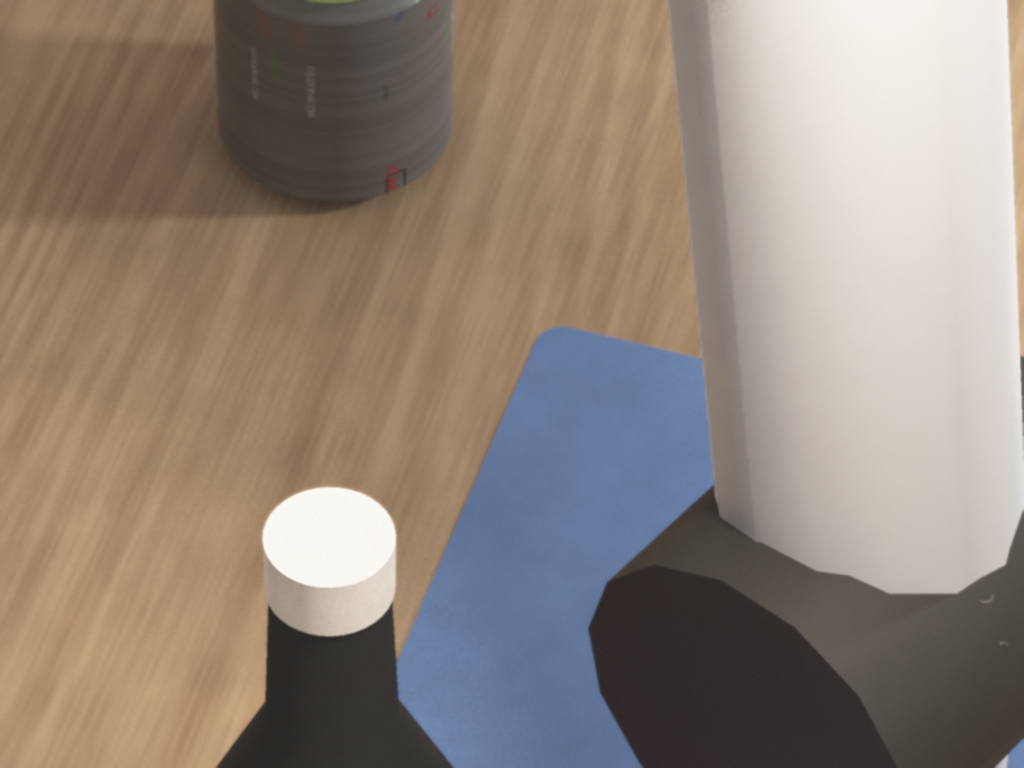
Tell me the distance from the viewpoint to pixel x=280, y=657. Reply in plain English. The image puts pixel x=280, y=657 at a depth of 107.5 cm.
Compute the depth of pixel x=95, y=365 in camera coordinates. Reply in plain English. In this image, the depth of pixel x=95, y=365 is roughly 150.6 cm.
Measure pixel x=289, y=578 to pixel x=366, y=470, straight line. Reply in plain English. The distance of pixel x=289, y=578 from pixel x=366, y=470 is about 42.8 cm.
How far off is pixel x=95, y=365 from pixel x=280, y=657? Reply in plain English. In the real scene, pixel x=280, y=657 and pixel x=95, y=365 are separated by 44.5 cm, point to point.
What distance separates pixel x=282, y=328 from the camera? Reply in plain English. The scene depth at pixel x=282, y=328 is 151.9 cm.
